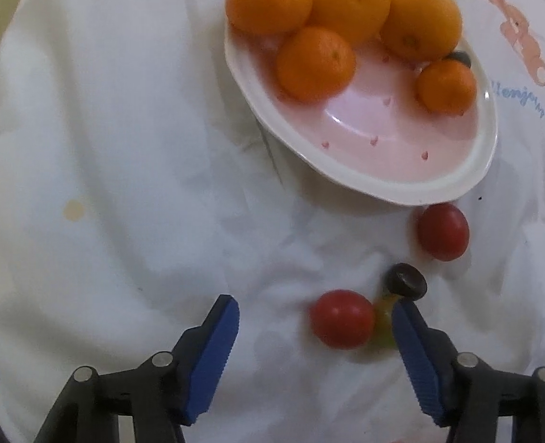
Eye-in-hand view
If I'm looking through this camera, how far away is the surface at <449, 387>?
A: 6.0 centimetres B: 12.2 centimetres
A

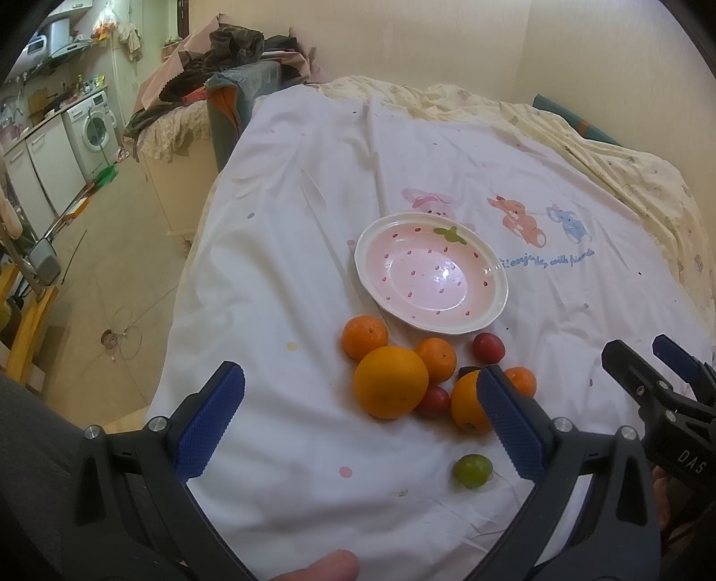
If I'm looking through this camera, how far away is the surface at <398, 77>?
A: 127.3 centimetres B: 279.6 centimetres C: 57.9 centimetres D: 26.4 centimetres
A

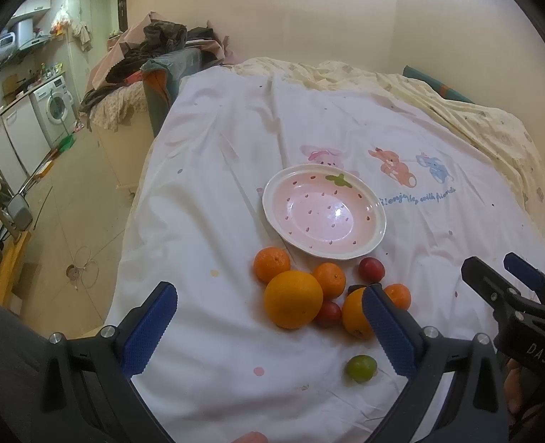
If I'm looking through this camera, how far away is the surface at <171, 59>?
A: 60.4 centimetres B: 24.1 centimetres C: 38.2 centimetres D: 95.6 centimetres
C

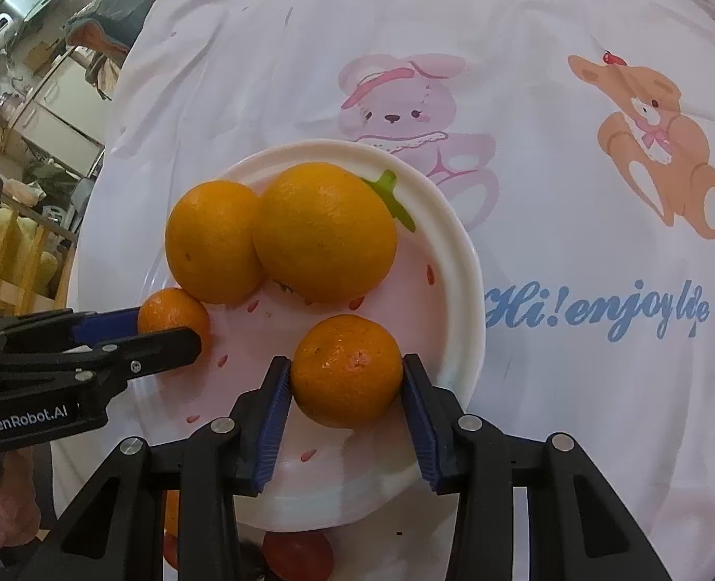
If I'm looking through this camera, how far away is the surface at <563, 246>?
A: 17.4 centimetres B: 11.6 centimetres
B

